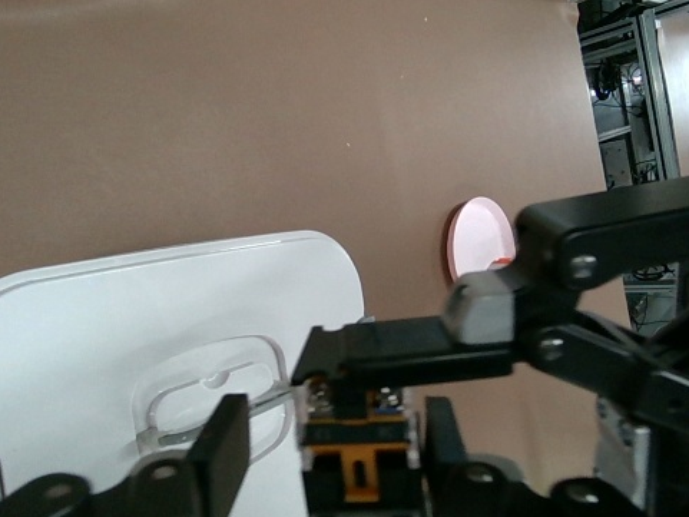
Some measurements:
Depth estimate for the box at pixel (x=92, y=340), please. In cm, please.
34.9
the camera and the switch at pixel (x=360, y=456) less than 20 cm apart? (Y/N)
Y.
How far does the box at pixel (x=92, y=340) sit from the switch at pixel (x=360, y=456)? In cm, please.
26.7
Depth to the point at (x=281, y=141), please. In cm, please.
64.6
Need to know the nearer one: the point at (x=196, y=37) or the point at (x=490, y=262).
point at (x=196, y=37)
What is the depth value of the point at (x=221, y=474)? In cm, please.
13.8
